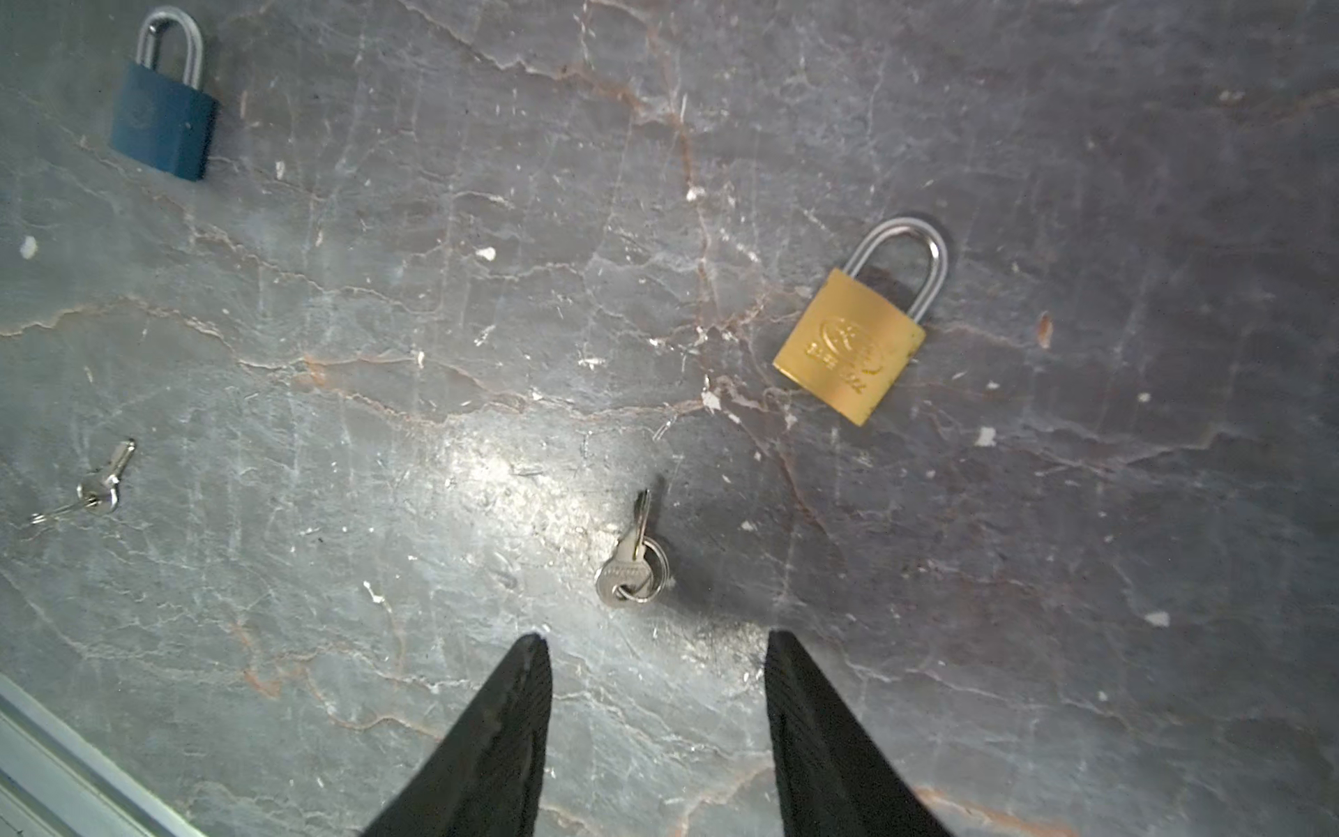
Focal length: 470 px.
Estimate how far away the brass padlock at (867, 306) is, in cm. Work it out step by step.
True size ≈ 2.4 cm
Opposite edges: (827, 278), (921, 343)
Apparent size = √((921 - 827)² + (343 - 278)²) = 114 px
Depth = focal length × true size / apparent size = 470 × 2.4 / 114 = 9.9 cm
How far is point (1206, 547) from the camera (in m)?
0.103
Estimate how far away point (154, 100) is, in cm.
13.4
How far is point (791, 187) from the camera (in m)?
0.113
